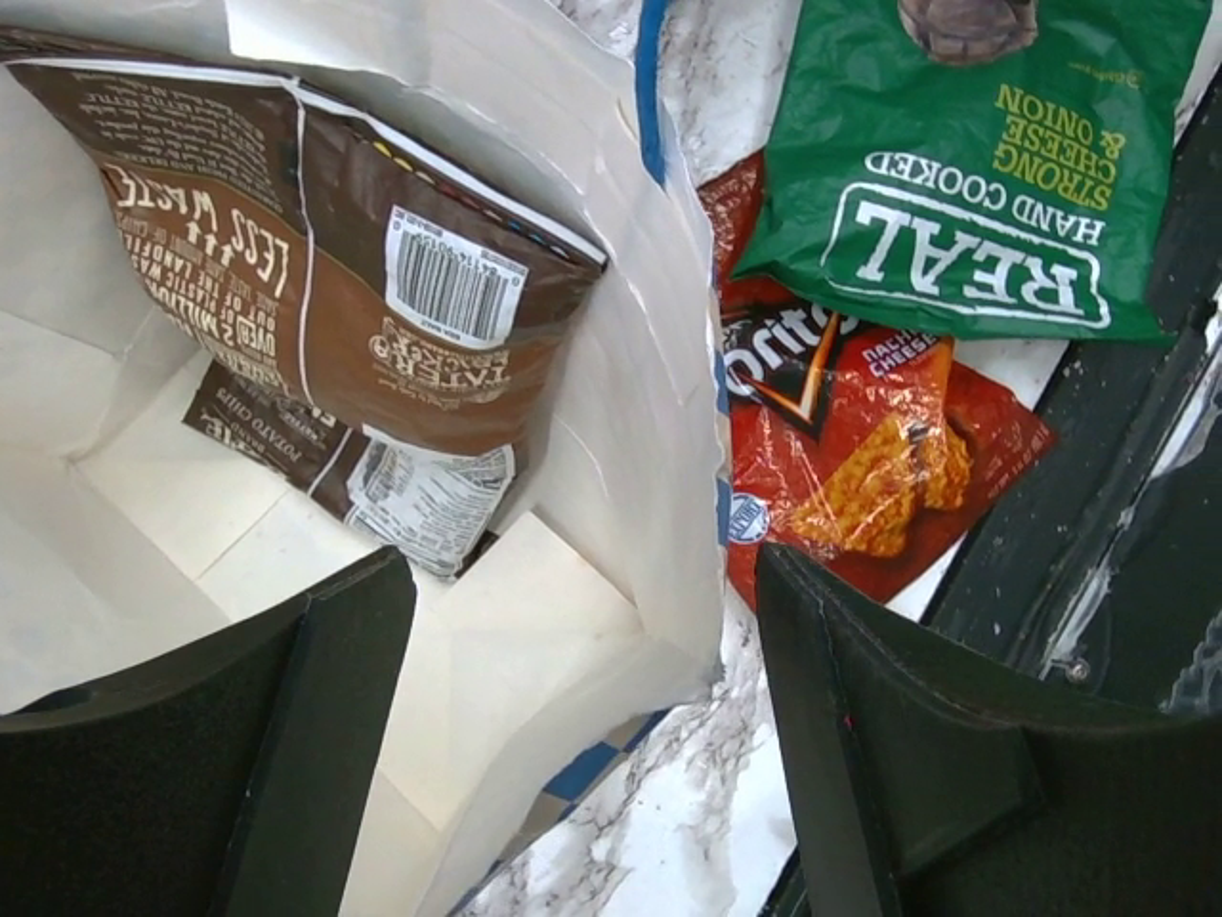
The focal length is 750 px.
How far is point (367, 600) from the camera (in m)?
0.121
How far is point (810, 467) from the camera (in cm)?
34.6
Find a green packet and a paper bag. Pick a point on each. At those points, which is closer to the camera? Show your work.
Green packet: at (969, 151), depth ≈ 33.8 cm
Paper bag: at (583, 625), depth ≈ 38.5 cm
Compare the depths: 33.8 < 38.5
Closer: green packet
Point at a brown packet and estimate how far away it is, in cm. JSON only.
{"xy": [354, 276], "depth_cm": 22.1}
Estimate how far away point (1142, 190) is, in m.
0.355
